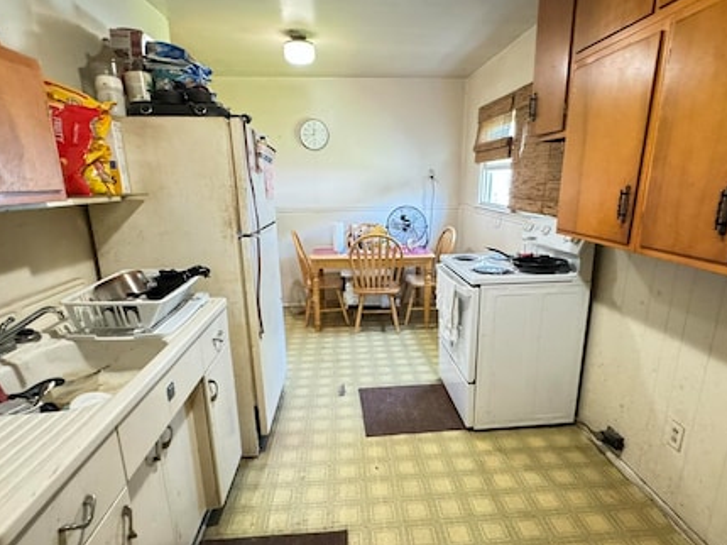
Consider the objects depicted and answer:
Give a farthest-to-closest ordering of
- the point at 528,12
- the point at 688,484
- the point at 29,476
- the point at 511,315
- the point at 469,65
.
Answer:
the point at 469,65, the point at 528,12, the point at 511,315, the point at 688,484, the point at 29,476

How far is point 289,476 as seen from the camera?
2.03 m

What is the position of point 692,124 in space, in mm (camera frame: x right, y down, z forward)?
(987, -435, 1279)

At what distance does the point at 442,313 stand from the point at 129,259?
5.76 feet

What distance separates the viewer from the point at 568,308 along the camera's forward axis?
2.25 meters

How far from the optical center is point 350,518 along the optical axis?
175cm

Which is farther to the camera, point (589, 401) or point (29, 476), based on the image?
point (589, 401)

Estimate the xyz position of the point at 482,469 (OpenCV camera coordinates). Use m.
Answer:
(0.60, 0.99, 2.03)

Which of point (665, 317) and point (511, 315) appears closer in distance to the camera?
point (665, 317)

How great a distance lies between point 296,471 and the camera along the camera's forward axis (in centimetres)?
207

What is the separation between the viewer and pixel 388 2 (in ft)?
9.01

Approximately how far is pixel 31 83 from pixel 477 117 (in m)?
3.77

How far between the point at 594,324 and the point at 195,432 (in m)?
2.03

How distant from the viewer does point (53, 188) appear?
1.33 m

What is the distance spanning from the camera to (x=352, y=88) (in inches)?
184

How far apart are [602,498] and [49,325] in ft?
7.66

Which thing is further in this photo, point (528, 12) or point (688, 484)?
point (528, 12)

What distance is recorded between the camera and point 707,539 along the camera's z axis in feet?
4.85

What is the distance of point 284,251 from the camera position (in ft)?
16.0

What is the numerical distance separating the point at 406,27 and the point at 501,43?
0.83m

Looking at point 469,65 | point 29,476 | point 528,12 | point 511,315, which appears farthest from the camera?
point 469,65

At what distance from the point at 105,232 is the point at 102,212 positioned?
3.4 inches

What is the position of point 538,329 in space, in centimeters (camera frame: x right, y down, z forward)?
(95, 32, 226)
